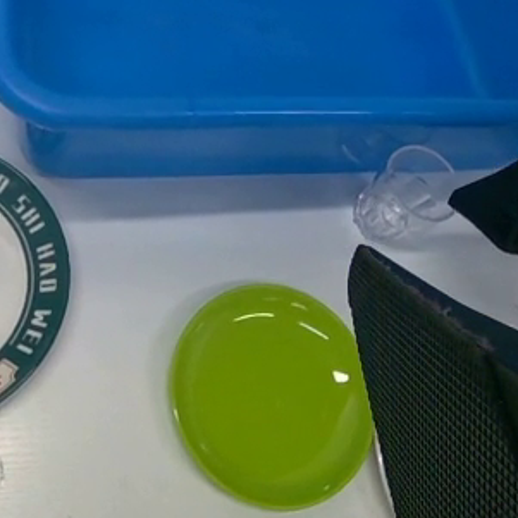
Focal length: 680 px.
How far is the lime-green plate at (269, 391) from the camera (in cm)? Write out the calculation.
Physical size ≈ 14.8 cm
Edge pixels: (244, 288), (293, 508)
Size in the image = √((293 - 244)² + (508 - 288)²) = 225 px
Depth = focal length × physical size / size in the image = 680 × 14.8 / 225 = 44.7 cm
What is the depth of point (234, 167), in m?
0.52
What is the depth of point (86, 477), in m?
0.42
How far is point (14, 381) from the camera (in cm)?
42.1
